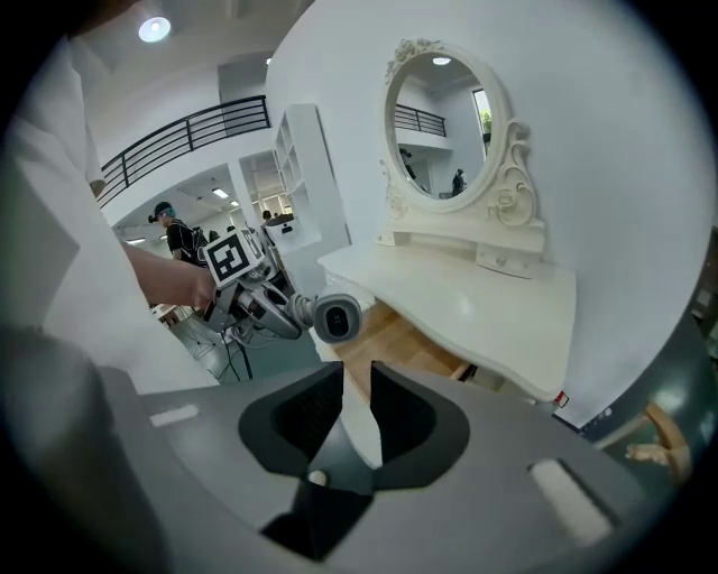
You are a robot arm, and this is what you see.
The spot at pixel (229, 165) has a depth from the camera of 2228 millimetres.
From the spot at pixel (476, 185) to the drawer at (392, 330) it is 545 millimetres.
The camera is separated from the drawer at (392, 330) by 517 millimetres.
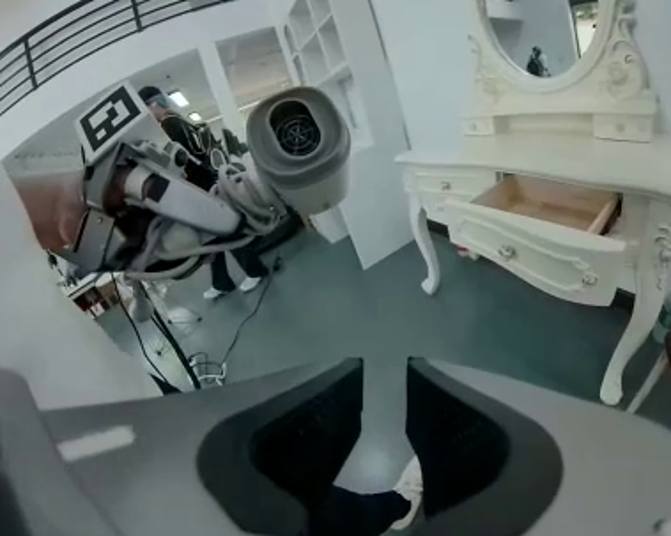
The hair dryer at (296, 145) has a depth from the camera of 167 millimetres.
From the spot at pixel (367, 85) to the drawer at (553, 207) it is 1288 millimetres.
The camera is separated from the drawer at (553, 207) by 559 millimetres.
